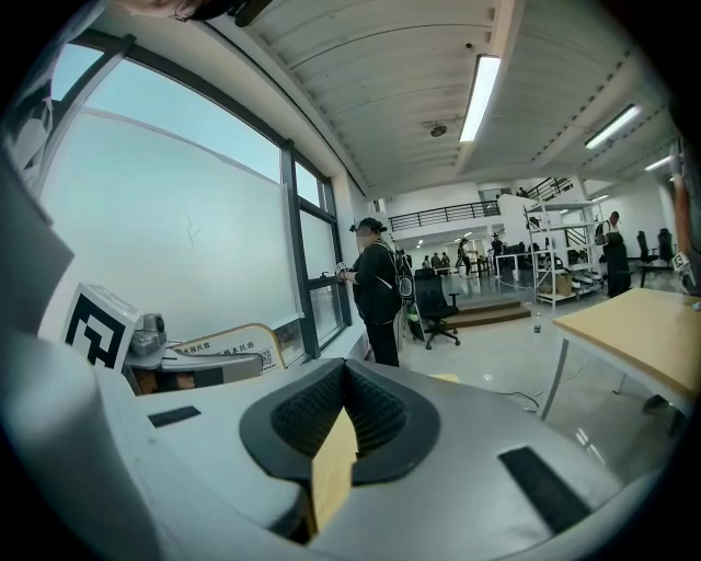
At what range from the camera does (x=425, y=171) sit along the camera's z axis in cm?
264.1

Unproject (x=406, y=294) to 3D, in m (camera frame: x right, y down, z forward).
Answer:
(0.484, 0.104, 1.275)

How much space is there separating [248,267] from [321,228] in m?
1.14

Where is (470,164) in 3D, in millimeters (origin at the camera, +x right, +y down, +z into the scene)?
(2254, -2113, 2224)

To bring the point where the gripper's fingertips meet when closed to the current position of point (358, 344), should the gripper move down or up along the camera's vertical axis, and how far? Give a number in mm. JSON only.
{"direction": "down", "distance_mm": 620}

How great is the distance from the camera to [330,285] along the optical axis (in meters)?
2.06

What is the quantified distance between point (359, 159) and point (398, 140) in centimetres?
64.8

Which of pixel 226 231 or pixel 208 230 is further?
pixel 226 231

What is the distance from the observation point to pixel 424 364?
5.250ft

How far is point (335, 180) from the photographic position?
2.19 metres

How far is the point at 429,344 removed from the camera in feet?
6.20

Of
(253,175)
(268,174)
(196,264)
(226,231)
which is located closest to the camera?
(196,264)

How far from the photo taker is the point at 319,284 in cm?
170.1

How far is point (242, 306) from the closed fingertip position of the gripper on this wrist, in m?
1.04

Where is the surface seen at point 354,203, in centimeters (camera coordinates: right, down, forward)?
(12.0, -115.3, 231.6)

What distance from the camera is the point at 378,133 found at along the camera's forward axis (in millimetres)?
1701

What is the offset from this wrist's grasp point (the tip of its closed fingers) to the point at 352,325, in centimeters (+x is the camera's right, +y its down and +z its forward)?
(8.6, 54.1, 204.8)

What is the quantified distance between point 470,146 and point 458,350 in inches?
111.02

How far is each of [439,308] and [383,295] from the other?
134.6cm

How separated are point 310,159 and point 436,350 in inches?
110.36

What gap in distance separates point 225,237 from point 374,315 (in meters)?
1.17

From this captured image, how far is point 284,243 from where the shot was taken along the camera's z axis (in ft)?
4.43

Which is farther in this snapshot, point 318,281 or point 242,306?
point 318,281

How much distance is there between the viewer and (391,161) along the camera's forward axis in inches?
92.02

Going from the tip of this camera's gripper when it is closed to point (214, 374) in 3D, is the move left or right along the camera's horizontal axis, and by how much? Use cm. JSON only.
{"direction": "left", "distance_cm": 11.2}

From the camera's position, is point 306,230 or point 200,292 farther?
point 306,230

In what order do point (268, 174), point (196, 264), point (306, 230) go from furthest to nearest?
point (306, 230) → point (268, 174) → point (196, 264)
